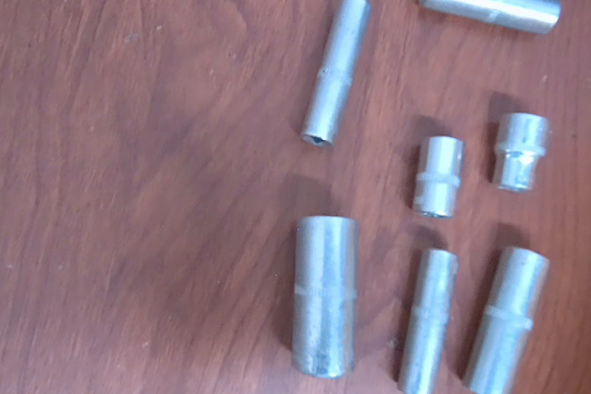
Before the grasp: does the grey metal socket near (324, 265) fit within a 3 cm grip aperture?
yes

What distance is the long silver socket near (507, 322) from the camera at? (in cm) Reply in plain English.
It's roughly 15.9 cm from the lens.

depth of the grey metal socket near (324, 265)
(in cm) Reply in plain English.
Depth: 15.0 cm.

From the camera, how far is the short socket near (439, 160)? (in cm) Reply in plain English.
16.0 cm.

